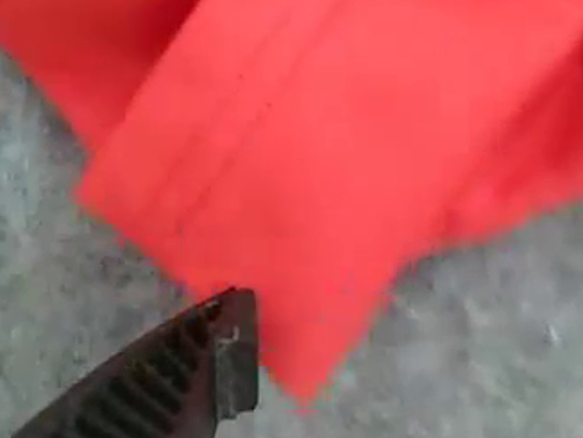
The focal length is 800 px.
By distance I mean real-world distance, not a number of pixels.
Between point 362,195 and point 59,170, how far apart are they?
0.06 m

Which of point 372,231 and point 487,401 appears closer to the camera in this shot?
point 372,231

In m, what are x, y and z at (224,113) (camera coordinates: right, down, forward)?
(-0.012, -0.018, 0.139)

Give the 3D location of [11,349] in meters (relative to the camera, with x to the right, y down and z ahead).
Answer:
(-0.054, 0.025, 0.160)

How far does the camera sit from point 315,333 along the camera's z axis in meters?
0.15

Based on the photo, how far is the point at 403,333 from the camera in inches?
6.37

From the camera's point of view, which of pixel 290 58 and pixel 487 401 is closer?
pixel 290 58

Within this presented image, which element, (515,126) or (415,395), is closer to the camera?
(515,126)

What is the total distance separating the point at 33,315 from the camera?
0.16m

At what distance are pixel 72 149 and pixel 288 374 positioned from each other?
58mm

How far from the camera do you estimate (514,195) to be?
149 mm

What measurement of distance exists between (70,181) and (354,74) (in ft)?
0.18

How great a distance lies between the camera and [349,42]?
138mm

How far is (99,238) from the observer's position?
15.3cm

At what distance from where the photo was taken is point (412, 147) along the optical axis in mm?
141

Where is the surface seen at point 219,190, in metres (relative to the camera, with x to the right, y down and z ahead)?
(-0.013, -0.005, 0.142)

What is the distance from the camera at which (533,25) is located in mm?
140

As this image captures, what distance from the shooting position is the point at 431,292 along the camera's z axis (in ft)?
0.52

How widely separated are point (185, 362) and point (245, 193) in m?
0.04
